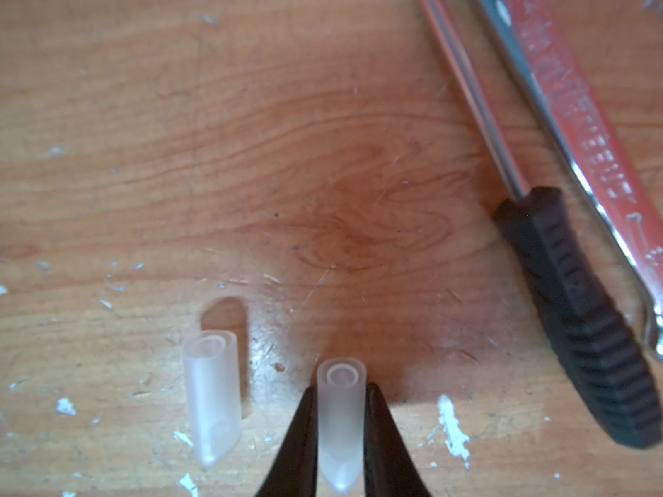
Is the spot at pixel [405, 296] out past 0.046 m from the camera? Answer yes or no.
Yes
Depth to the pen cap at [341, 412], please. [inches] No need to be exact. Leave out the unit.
3
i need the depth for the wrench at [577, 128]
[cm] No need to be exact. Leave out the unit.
7
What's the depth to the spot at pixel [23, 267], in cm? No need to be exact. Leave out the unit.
9
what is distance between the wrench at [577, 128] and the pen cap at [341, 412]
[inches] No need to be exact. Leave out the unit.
4
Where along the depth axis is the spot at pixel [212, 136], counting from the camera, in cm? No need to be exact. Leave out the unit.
8
